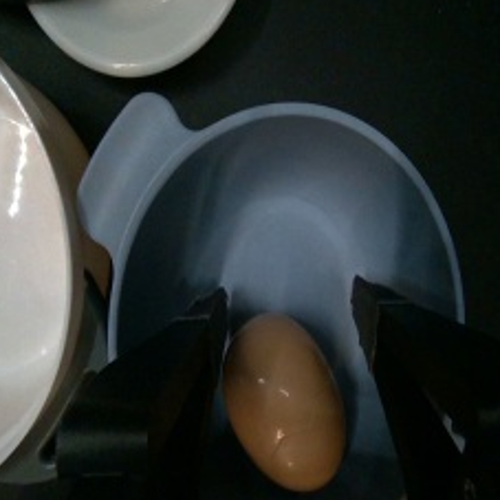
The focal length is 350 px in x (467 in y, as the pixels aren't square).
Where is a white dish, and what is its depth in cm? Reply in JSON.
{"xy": [133, 25], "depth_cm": 15.2}
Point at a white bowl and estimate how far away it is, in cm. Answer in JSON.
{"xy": [23, 311], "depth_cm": 15.8}
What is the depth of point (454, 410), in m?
0.077
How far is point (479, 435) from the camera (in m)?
0.069
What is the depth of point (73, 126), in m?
0.160
